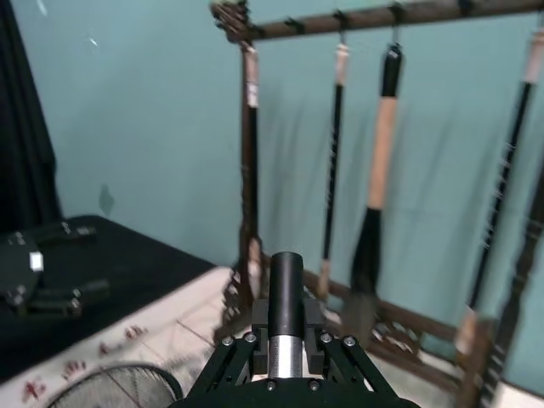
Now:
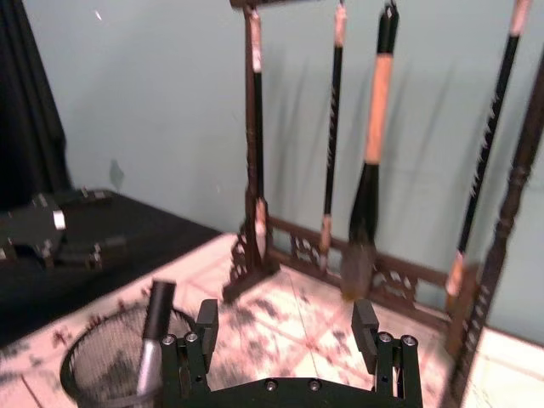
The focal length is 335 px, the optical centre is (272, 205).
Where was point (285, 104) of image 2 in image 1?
[282, 137]
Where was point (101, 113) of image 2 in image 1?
[93, 139]
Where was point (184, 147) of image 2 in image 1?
[177, 177]
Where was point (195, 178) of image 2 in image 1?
[187, 209]
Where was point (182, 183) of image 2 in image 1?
[174, 213]
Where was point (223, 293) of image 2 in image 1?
[213, 337]
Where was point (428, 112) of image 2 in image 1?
[431, 152]
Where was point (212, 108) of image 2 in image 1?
[207, 138]
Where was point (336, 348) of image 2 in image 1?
hidden
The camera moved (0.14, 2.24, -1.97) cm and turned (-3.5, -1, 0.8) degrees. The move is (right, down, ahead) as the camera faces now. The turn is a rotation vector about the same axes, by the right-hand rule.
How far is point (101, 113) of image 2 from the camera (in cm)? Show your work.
Same point in image 1: (93, 139)
Lens distortion: small
Corrected for the turn = (93, 139) rotated by (3.5, 1, -0.8) degrees = (97, 121)
Parallax in y = 121 − 113 = 8 px, too small to triangulate
Depth ≈ 73.9 cm
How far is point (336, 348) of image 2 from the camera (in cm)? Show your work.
Same point in image 1: hidden, so can't triangulate
Depth ≈ 35.6 cm
